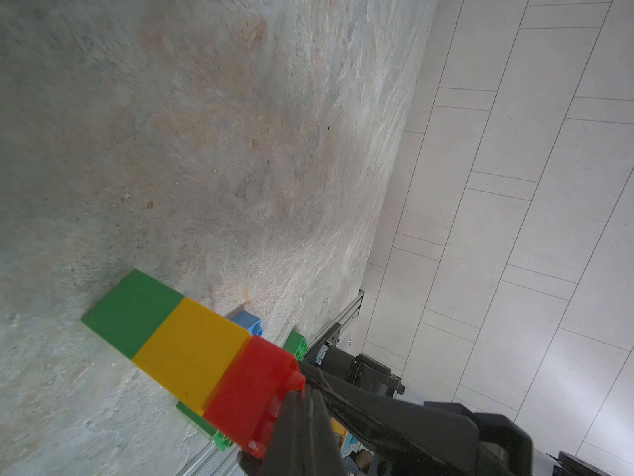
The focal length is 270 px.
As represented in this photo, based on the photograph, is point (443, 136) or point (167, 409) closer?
point (167, 409)

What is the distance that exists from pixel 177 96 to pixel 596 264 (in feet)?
2.544

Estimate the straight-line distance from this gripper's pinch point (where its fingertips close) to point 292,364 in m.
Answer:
0.014

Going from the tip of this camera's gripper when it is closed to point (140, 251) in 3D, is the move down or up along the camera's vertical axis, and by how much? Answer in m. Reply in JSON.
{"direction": "up", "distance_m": 0.049}

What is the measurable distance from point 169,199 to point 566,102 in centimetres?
74.5

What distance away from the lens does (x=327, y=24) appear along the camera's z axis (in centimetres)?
20.6

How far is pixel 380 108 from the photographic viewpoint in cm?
37.2

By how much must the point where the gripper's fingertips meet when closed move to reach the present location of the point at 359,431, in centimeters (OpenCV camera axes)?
(2.4, 2.9, 2.8)

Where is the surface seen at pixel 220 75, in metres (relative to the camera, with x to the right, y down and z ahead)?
(-0.049, -0.076, 0.136)

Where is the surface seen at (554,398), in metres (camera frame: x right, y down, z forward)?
(0.536, 0.341, 0.613)

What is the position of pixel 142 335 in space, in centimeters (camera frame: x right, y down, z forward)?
(-7.3, 3.8, 10.5)

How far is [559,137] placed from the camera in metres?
0.567

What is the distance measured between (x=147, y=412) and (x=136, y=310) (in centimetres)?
8.6

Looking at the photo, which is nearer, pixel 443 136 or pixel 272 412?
pixel 272 412

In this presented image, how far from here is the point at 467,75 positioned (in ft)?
2.024

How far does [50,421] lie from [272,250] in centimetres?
15.8

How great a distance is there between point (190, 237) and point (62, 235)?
5.7cm

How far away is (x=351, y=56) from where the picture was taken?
25.6 centimetres

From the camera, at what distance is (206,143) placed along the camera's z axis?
13.8 centimetres

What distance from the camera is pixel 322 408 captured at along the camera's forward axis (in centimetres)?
7.9

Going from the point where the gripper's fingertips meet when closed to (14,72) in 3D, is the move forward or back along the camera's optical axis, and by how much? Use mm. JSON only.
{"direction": "back", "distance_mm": 18}

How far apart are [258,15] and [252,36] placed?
0.036 ft

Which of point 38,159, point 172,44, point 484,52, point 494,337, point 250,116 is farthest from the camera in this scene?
point 494,337

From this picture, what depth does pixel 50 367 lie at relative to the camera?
10.0cm

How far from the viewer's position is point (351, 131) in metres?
0.306

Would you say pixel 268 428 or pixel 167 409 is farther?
pixel 167 409

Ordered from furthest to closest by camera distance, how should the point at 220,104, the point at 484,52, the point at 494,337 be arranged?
1. the point at 494,337
2. the point at 484,52
3. the point at 220,104
